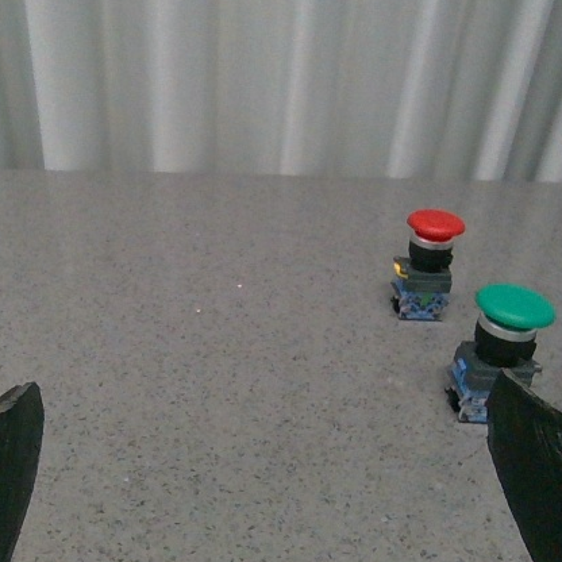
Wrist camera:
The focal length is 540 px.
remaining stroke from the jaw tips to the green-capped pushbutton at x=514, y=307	15.7 cm
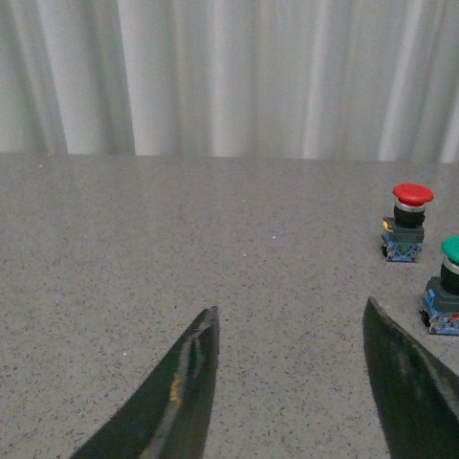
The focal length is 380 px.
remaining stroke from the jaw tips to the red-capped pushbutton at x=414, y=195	25.6 cm
